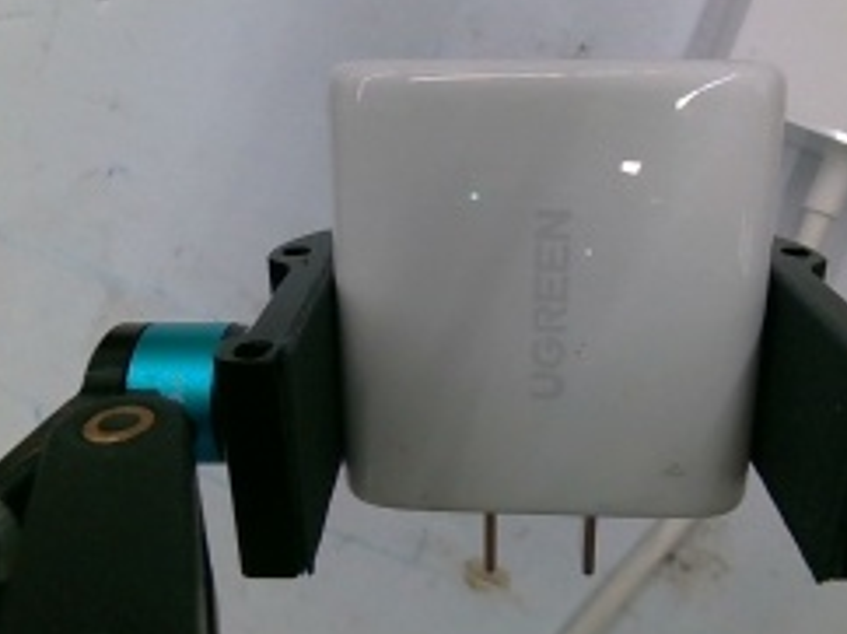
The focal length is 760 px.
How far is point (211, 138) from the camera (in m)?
0.249
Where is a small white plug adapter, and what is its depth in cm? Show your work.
Position in the image: (558, 187)
Edge pixels: (558, 64), (558, 513)
Size in the image = 513 - 64 = 449 px
True size ≈ 5.4 cm
Distance = focal length * true size / size in the image = 760 * 5.4 / 449 = 9.1 cm
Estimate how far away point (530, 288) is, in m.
0.091
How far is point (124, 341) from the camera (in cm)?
8.8
